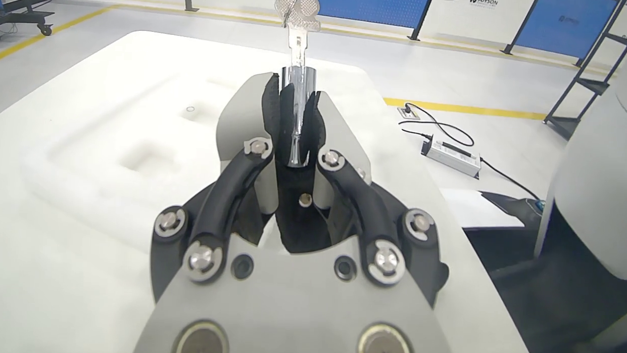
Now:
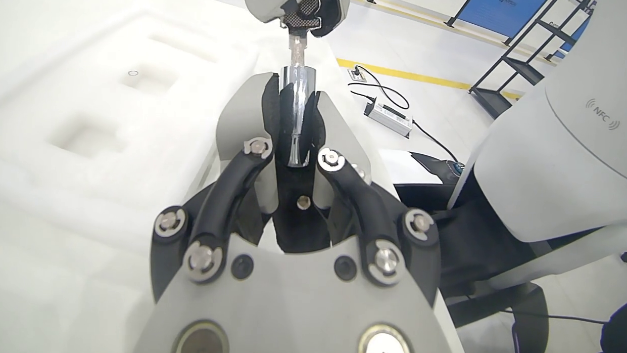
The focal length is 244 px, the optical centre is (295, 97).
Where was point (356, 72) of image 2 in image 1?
[407, 110]
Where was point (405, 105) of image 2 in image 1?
[470, 142]
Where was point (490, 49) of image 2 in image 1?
[560, 73]
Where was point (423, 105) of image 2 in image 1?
[491, 141]
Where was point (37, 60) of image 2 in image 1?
[115, 101]
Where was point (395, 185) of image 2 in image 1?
[465, 229]
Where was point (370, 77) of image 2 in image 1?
[424, 114]
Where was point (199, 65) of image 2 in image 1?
hidden
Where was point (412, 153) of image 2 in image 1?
[482, 192]
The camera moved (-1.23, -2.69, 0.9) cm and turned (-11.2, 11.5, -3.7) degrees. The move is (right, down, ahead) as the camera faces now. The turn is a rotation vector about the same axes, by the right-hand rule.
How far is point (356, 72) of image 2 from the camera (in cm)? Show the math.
In image 1: (407, 110)
Lens distortion: small
Without the rotation = (407, 110) rotated by (11.2, -11.5, 3.7) degrees = (353, 68)
Parallax in y = 68 - 72 = -4 px, too small to triangulate
Depth ≈ 180.5 cm
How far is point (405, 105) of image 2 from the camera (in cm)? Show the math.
In image 1: (470, 142)
Lens distortion: small
Without the rotation = (470, 142) rotated by (11.2, -11.5, 3.7) degrees = (401, 100)
Parallax in y = 100 - 105 = -5 px, too small to triangulate
Depth ≈ 168.3 cm
